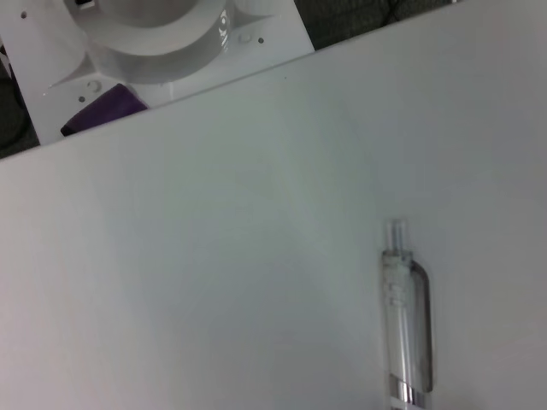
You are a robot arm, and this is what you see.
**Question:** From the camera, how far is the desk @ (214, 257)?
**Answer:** 18.4 cm

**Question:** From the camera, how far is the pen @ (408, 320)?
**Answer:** 18.9 cm

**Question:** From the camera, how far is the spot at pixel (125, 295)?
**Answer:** 17.9 cm

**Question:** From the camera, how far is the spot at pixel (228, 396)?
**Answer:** 17.7 cm

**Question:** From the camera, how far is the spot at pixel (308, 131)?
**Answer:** 19.6 cm

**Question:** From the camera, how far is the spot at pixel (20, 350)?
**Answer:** 17.2 cm

